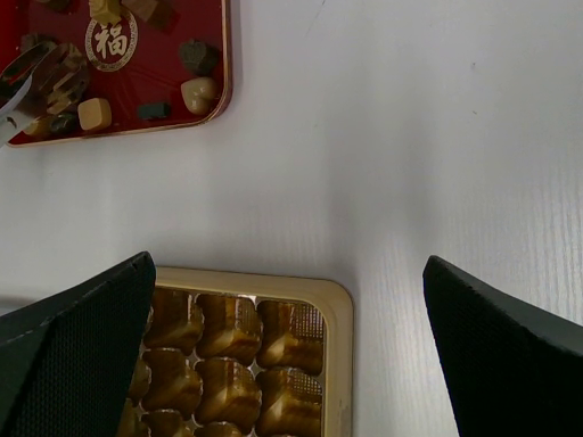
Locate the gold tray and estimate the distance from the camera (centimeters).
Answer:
(339,371), 27.0 centimeters

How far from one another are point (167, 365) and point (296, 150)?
6.74 inches

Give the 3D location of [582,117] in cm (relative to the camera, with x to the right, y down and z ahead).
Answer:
(16.5, -5.7, 24.8)

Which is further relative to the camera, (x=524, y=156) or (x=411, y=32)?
(x=411, y=32)

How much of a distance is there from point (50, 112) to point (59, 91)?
20mm

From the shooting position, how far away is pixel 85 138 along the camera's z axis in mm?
359

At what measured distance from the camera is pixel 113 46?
36.6 centimetres

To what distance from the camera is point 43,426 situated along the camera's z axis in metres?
0.086

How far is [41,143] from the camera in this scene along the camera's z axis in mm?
376

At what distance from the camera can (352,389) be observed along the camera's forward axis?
1.001ft

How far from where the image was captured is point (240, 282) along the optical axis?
29.5 centimetres

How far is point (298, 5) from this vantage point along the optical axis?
0.307m

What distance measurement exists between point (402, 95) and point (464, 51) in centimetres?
4.4

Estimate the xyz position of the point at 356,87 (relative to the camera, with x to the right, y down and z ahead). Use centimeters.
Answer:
(4.4, -8.8, 29.5)

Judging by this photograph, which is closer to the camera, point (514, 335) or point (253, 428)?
point (514, 335)

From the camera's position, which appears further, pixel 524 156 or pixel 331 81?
pixel 331 81

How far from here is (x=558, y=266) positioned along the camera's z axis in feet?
0.840

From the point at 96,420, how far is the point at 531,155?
0.256 meters
